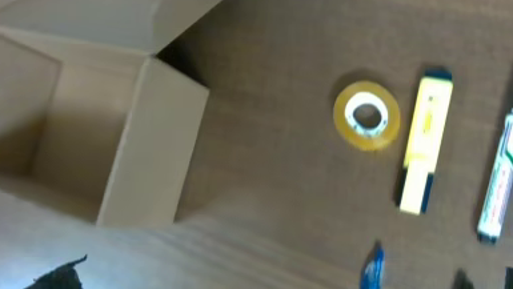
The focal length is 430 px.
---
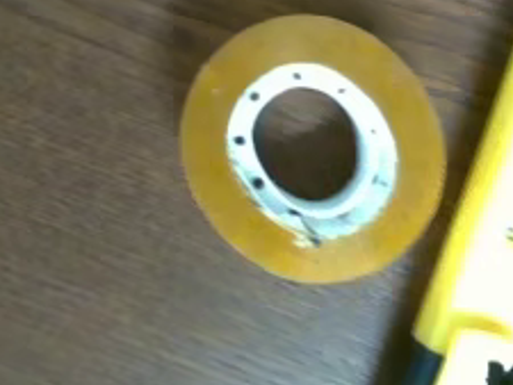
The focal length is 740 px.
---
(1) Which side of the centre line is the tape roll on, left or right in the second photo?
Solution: Right
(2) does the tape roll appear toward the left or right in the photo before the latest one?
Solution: Right
